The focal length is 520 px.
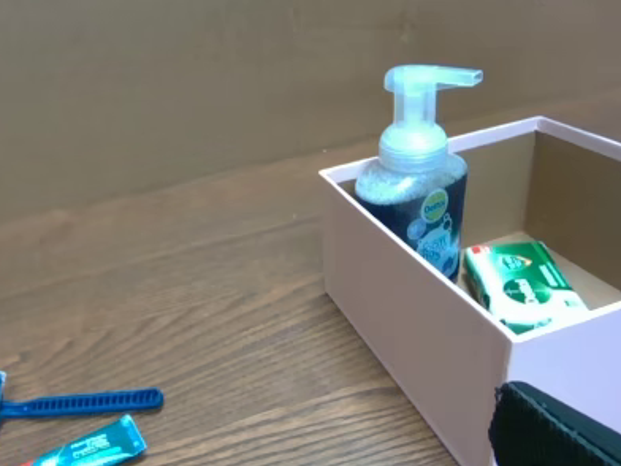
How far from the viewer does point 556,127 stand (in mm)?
393

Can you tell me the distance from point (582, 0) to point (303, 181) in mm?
450

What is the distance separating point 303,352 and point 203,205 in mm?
253

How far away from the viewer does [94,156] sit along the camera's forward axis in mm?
556

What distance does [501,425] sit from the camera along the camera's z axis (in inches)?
3.89

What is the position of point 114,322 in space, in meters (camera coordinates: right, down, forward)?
(-0.153, 0.070, 0.388)

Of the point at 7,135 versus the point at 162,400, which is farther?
the point at 7,135

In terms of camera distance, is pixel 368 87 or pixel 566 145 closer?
pixel 566 145

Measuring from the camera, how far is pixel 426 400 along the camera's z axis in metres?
0.291

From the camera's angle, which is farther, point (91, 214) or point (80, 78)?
point (91, 214)

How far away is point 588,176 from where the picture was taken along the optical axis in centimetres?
38.2

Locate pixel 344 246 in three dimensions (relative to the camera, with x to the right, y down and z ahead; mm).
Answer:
(21, 9, 346)

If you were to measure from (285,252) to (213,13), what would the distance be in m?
0.276

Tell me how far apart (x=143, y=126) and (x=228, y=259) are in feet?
0.698

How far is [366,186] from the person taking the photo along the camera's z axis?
1.095 ft

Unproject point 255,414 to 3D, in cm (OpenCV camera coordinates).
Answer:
(-3.3, 10.8, 30.9)

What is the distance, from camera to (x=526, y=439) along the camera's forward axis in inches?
3.56

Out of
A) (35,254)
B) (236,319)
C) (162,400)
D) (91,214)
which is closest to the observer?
(162,400)

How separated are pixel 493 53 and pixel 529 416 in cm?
68.5

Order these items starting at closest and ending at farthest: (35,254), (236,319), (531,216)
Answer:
(236,319), (531,216), (35,254)

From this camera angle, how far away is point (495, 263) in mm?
378

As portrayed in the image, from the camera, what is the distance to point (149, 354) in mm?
357

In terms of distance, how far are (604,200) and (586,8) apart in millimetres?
462
